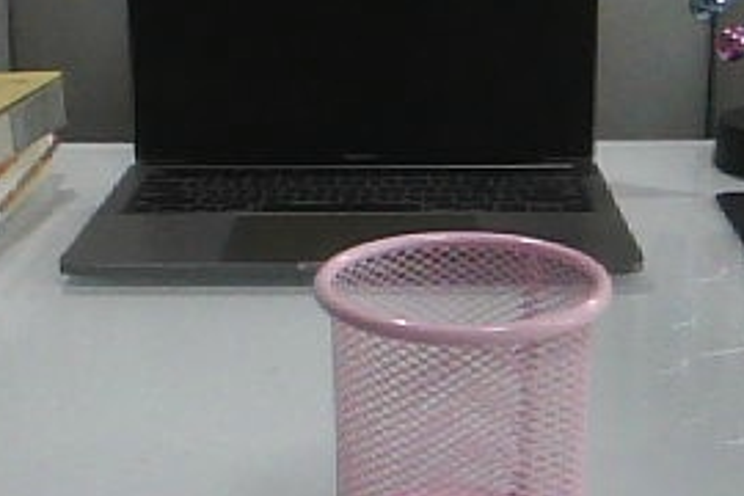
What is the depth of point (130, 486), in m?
0.498
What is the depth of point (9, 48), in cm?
124.8
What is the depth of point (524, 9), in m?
0.862
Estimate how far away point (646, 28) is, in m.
1.124
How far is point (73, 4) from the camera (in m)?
1.229
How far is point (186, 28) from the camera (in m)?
0.868
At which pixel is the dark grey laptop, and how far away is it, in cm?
(334, 37), 87.1 cm
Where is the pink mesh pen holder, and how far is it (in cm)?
(464, 359), 37.9 cm
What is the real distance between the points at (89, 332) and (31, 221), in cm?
19.3
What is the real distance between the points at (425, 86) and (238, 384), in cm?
36.3
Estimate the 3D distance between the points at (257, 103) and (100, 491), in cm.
44.5
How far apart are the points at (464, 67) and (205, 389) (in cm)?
38.8
